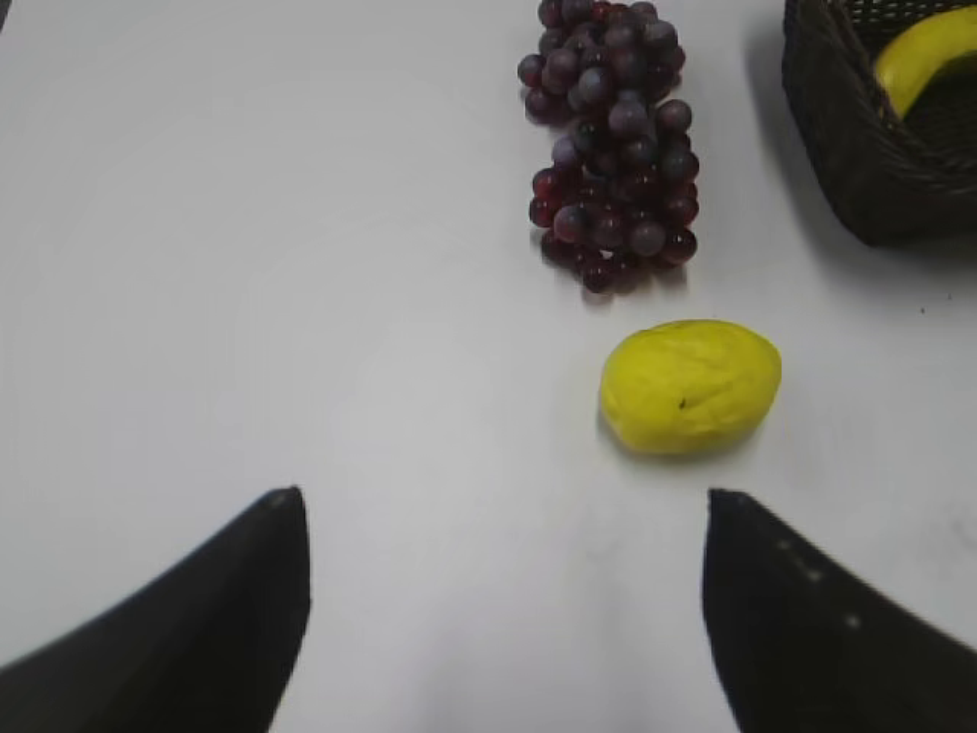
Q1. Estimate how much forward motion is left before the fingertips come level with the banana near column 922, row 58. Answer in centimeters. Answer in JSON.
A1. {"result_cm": 33.6}

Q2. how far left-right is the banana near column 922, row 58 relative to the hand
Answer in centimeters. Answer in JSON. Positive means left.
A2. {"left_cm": -22.8}

